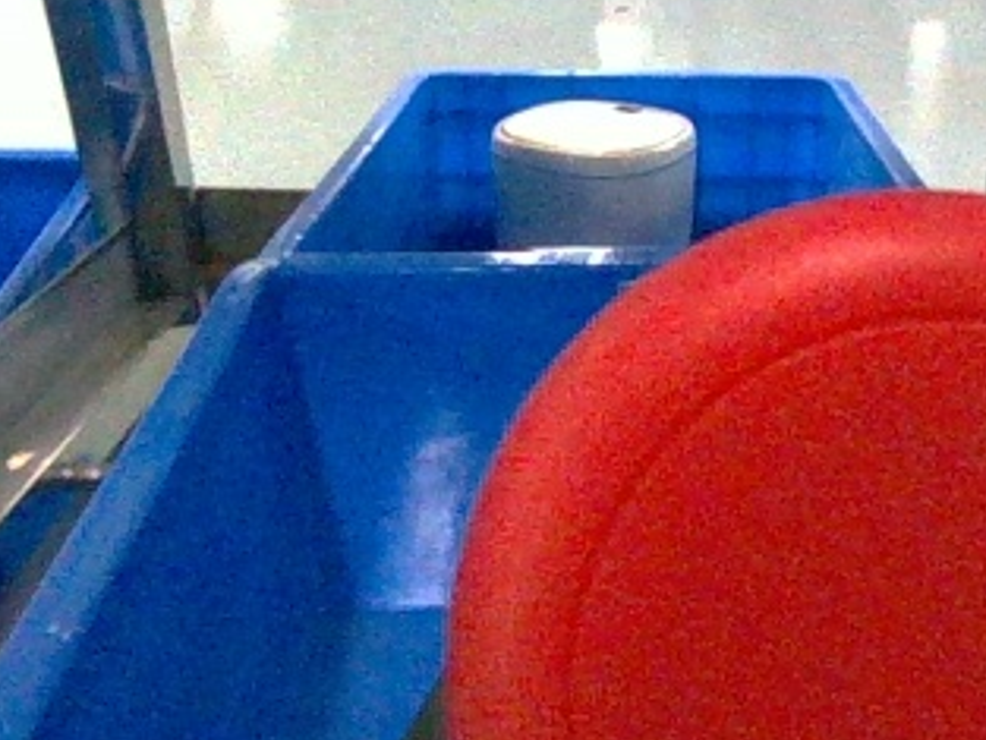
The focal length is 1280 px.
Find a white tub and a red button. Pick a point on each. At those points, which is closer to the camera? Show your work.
White tub: at (593, 171), depth ≈ 83.4 cm
Red button: at (937, 599), depth ≈ 6.1 cm
Compare the depths: 6.1 < 83.4
Closer to the camera: red button
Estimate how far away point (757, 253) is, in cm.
6.3
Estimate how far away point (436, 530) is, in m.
0.57
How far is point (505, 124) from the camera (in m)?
0.87
